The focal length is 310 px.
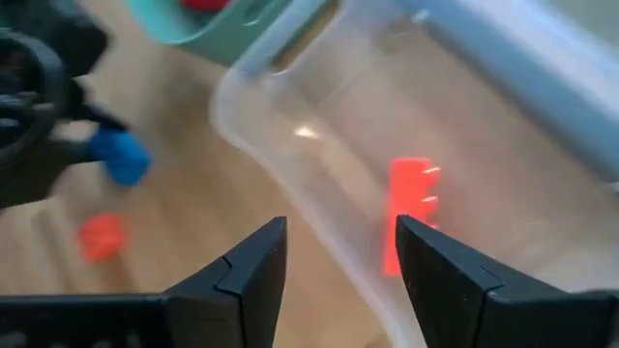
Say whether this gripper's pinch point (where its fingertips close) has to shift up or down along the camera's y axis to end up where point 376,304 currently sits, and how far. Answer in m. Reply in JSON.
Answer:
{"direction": "down", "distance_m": 0.068}

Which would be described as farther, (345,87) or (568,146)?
(345,87)

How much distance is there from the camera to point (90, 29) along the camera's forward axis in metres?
0.226

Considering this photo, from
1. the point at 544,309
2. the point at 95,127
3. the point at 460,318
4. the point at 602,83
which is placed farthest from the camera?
the point at 95,127

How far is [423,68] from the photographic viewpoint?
8.45 inches

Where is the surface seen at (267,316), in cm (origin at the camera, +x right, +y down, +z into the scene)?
(-1.2, 3.5, 7.8)

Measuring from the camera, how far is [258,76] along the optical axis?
0.266 m

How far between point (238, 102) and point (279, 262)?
20.8 cm

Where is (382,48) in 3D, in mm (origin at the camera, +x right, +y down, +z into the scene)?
(48, -91, 226)

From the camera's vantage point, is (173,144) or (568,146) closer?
(568,146)

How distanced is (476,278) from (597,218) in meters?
0.165

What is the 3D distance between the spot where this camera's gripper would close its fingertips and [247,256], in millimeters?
44

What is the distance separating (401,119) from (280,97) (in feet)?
0.328

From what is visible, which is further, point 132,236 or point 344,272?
point 132,236

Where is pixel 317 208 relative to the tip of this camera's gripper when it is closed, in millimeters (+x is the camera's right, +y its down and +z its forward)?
(-9, 6, 123)

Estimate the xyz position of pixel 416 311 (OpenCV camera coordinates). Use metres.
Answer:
(0.029, 0.039, 0.090)

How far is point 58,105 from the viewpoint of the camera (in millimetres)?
189

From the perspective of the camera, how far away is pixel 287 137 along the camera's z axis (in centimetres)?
24.9

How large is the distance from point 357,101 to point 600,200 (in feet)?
0.510

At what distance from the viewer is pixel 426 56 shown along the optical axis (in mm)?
215

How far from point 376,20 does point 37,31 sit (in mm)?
234

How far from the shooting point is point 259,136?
25.8 cm

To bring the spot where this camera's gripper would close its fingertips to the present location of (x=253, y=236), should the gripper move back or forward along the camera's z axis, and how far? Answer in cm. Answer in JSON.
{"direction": "back", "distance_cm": 2.1}

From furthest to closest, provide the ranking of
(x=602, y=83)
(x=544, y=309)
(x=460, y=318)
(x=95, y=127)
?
(x=95, y=127) > (x=602, y=83) > (x=460, y=318) > (x=544, y=309)

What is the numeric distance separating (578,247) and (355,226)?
128 millimetres

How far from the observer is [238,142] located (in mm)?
264

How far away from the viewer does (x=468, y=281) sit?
0.210 ft
